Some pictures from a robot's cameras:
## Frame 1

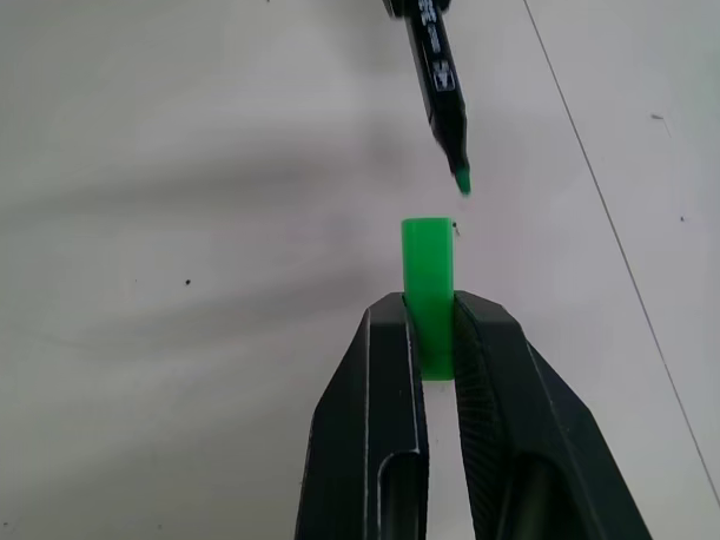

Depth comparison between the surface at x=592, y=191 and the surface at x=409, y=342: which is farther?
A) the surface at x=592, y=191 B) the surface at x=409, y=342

A)

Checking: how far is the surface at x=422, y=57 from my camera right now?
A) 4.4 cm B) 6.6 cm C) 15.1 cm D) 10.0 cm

C)

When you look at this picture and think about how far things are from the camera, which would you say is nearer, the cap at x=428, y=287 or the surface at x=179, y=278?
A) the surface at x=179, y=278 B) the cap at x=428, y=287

B)

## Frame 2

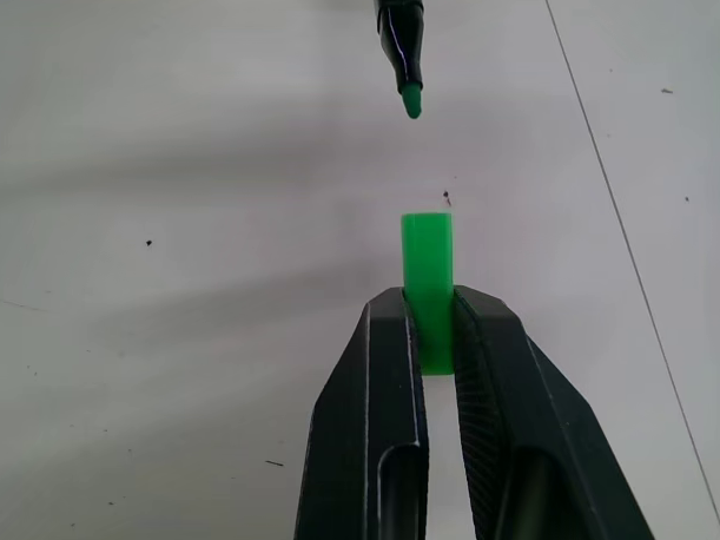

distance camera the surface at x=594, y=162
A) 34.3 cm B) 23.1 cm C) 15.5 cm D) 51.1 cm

B)

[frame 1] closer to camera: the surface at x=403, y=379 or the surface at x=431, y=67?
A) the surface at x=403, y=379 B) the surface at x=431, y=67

A)

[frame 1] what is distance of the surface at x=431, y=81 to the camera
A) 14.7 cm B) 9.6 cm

A)

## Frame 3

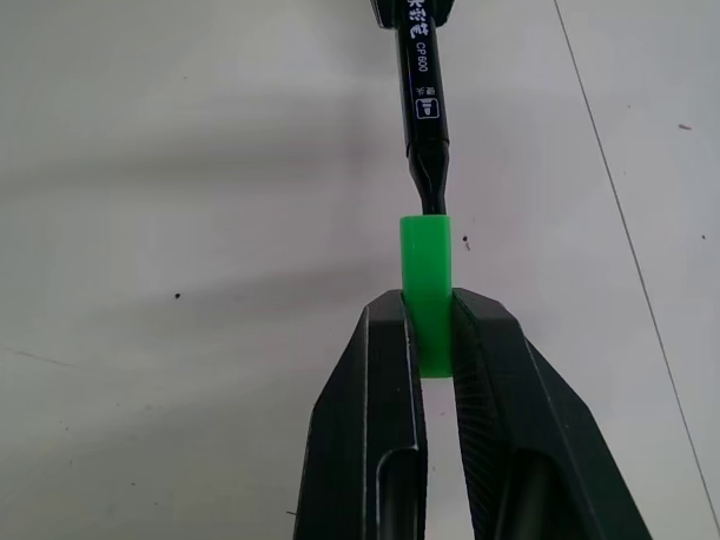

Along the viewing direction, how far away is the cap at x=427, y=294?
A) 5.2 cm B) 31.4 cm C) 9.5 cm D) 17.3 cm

C)

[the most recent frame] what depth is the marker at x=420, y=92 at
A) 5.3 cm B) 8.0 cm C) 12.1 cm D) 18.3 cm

C)

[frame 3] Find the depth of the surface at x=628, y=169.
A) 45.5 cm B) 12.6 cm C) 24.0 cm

C)

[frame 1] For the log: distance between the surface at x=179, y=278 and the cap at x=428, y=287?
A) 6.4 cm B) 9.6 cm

B)

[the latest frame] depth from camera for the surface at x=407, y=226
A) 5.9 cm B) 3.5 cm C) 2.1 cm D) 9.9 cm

D)

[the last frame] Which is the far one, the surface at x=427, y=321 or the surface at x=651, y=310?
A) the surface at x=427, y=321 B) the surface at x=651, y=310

B)

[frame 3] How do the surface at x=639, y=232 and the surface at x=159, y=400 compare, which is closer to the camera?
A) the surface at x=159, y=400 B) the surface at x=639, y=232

A)

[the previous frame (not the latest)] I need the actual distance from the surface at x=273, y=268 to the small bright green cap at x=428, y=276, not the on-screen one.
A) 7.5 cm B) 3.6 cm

A)

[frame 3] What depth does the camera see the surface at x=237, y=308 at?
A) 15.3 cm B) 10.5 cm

A)

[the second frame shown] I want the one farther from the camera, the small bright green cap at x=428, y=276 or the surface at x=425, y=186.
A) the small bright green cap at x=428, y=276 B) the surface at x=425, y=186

B)

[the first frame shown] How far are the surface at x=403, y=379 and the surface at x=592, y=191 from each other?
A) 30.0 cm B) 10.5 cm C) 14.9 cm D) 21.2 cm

D)

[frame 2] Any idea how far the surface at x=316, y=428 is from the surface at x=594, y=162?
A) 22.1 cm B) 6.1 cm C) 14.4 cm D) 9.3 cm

A)

